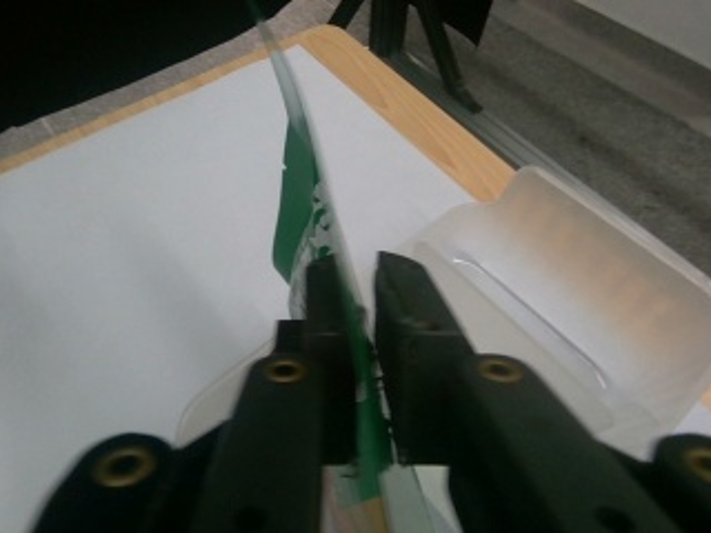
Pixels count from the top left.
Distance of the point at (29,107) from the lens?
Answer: approx. 109.3 cm
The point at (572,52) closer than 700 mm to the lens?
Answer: nope
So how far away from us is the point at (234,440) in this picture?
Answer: approx. 5.6 cm
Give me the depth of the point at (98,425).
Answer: approx. 27.5 cm
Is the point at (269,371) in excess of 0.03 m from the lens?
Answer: yep
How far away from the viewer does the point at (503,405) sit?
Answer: approx. 6.3 cm
